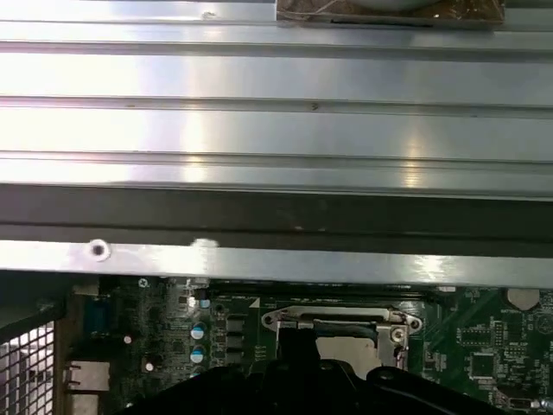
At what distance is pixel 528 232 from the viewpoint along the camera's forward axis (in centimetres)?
7.1

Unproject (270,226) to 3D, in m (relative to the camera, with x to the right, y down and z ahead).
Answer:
(-0.001, 0.003, 0.071)

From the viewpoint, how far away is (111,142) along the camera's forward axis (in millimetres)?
252

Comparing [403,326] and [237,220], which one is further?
[403,326]

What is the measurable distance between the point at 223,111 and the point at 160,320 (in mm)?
152

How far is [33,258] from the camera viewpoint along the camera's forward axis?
0.240 ft

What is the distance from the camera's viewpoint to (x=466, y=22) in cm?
24.2

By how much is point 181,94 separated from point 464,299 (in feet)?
0.785

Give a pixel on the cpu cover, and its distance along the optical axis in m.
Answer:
(285, 316), 0.219 m

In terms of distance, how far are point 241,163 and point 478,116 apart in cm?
17.9

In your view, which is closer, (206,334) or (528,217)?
(528,217)

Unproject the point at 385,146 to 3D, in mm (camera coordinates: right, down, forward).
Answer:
(82, -48, 252)

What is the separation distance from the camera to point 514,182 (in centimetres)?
25.0

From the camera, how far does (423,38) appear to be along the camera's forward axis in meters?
0.247

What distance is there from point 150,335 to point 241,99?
0.174m

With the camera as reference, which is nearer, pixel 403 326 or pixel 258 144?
pixel 403 326

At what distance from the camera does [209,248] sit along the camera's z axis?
2.85 inches

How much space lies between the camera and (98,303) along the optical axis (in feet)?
0.711
